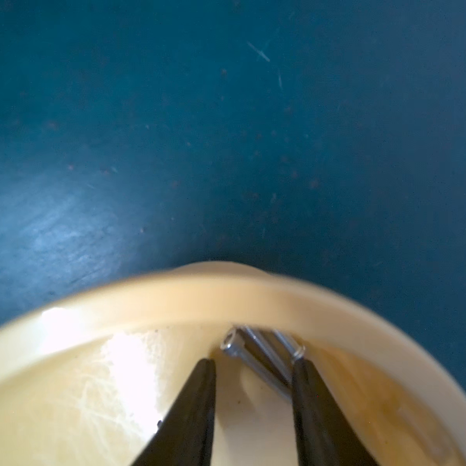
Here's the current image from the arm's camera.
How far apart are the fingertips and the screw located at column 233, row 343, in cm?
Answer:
1.2 centimeters
